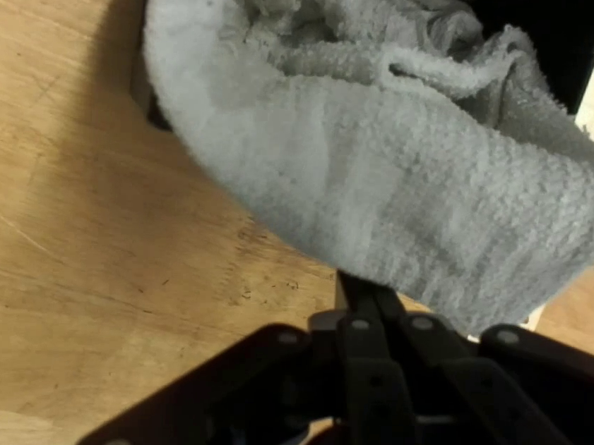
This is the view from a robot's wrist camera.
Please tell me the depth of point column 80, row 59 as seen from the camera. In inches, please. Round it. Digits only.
9

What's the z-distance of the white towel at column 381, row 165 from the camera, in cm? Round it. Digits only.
14

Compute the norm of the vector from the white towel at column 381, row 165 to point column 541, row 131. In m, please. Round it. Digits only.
0.06

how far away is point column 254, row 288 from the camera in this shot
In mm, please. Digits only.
302

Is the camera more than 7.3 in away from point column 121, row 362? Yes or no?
yes

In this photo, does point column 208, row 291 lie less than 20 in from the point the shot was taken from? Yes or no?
yes

